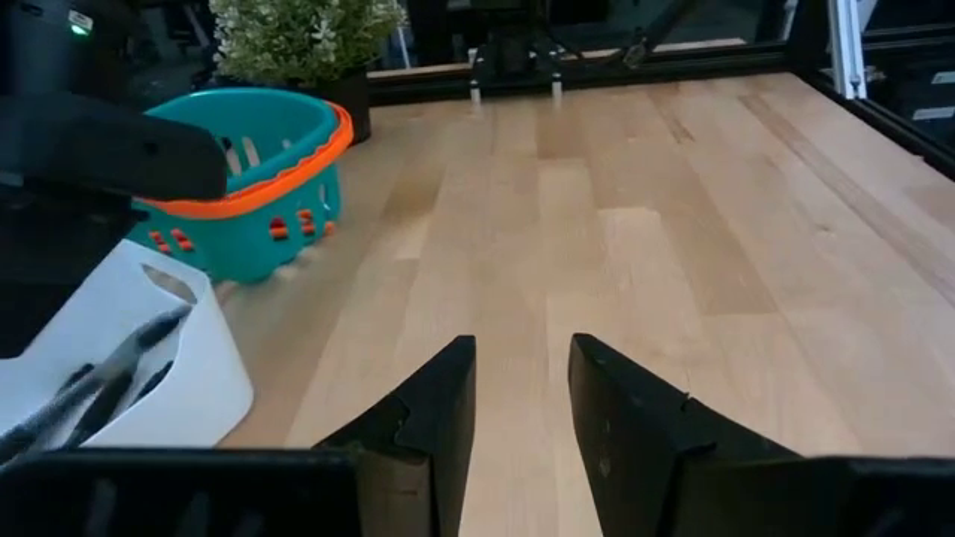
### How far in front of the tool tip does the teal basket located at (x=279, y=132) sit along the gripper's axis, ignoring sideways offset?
approximately 36.8 cm

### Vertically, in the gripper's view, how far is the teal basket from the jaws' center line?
up by 2.7 cm

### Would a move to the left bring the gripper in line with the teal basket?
yes

